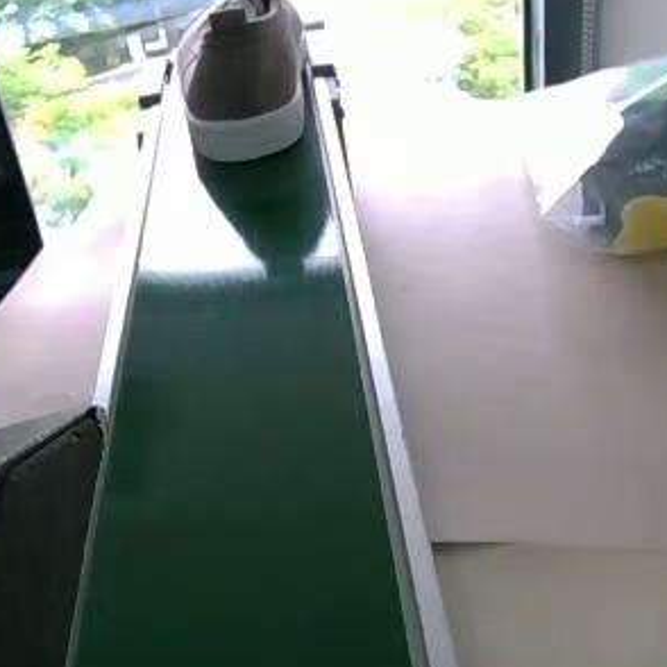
grip width for the shoe: 5.8 centimetres
